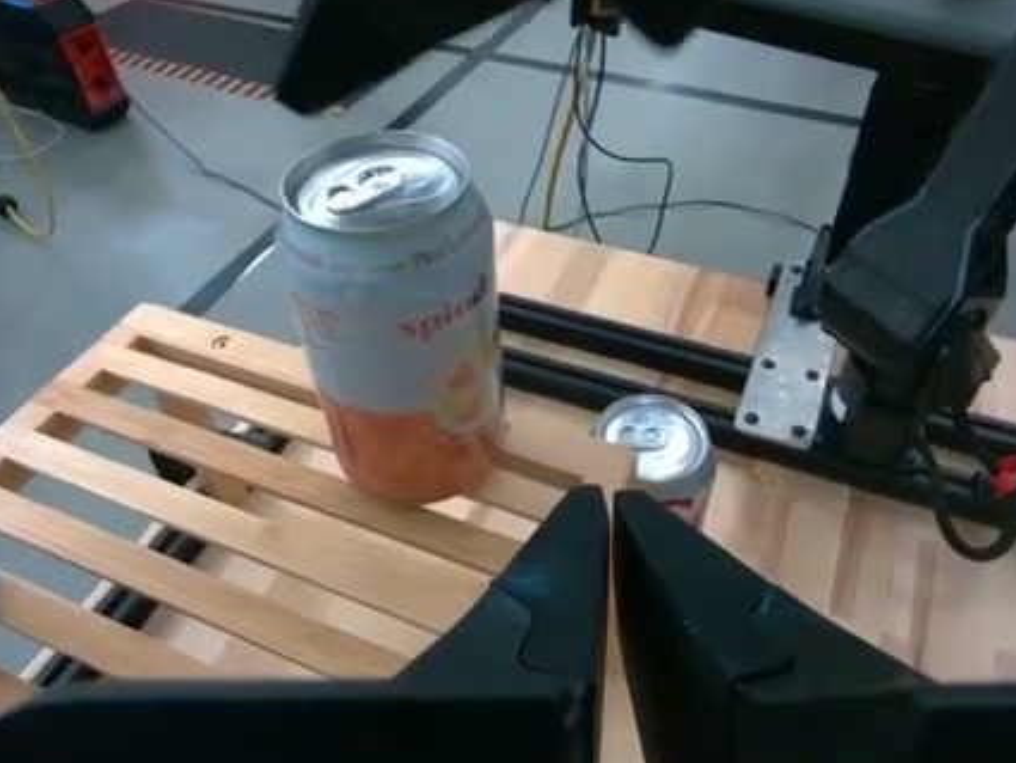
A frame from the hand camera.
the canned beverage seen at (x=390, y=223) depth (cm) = 21.1
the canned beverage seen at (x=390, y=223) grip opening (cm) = 5.8
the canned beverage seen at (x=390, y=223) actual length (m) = 0.121
